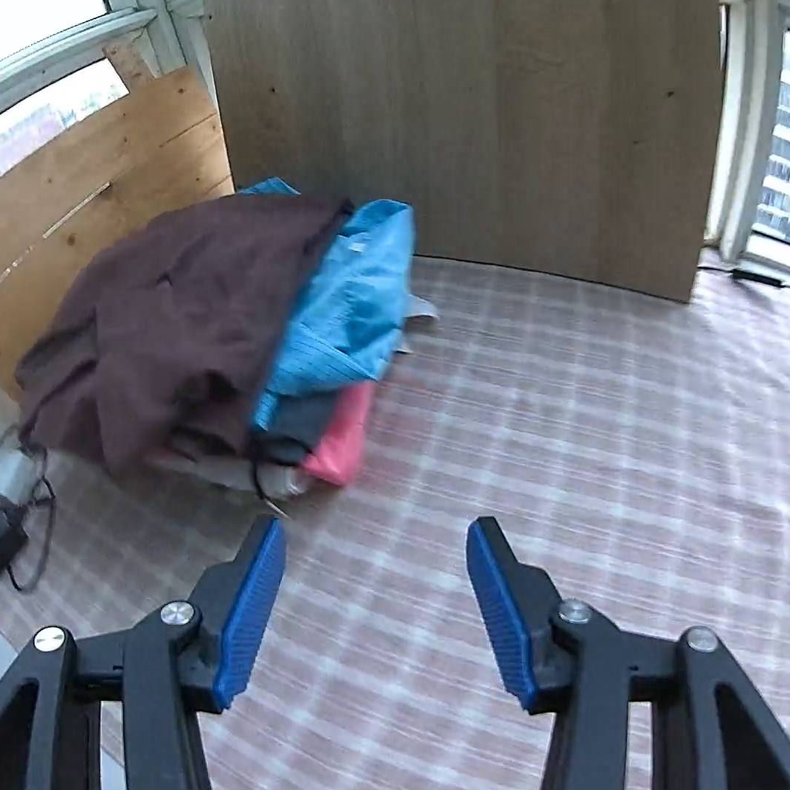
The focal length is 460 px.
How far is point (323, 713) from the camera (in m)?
0.246
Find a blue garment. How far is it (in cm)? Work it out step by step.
Location: (342, 337)
Edge pixels: (296, 302), (398, 340)
Apparent span = √((398 - 296)² + (340 - 302)²) = 109 px
Real span ≈ 7.7 cm
Depth = focal length × real span / apparent span = 460 × 7.7 / 109 = 32.5 cm
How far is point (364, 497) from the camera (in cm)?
33.9
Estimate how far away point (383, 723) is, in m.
0.237
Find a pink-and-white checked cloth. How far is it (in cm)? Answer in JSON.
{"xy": [719, 460], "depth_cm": 28.0}
